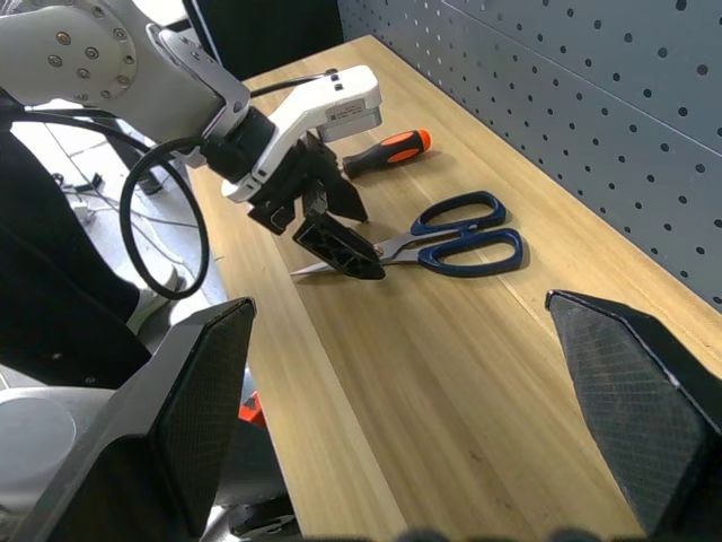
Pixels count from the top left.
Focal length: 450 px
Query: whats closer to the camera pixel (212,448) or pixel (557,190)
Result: pixel (212,448)
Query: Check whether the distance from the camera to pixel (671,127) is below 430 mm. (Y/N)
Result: Y
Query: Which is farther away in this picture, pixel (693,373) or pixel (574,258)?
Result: pixel (574,258)
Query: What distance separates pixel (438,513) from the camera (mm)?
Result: 248 mm
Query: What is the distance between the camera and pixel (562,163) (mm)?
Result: 369 mm
